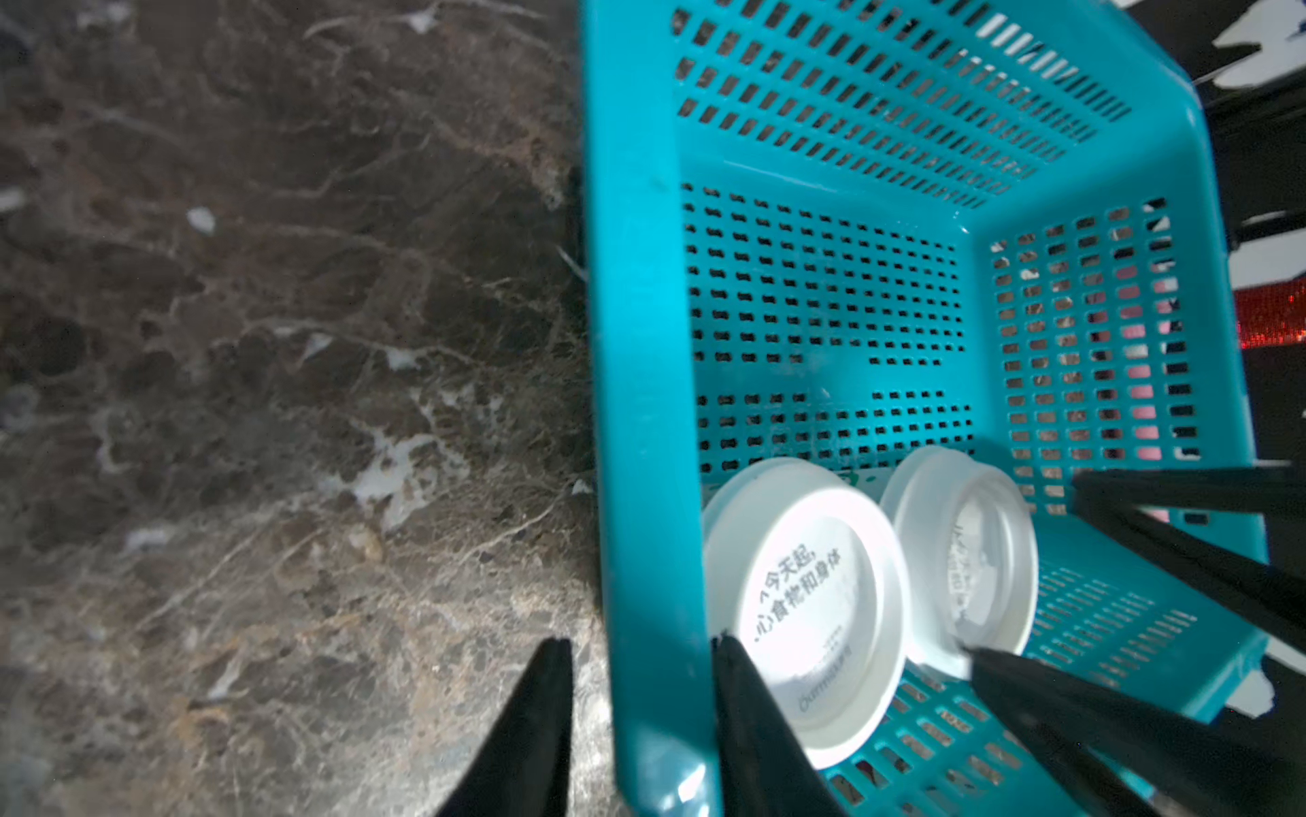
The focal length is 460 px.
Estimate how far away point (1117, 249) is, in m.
0.259
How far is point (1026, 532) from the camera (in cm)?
16.4
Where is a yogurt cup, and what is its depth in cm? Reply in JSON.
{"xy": [805, 568], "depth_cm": 12.5}
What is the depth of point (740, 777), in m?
0.064
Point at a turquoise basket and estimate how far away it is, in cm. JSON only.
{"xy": [909, 236], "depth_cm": 28.5}
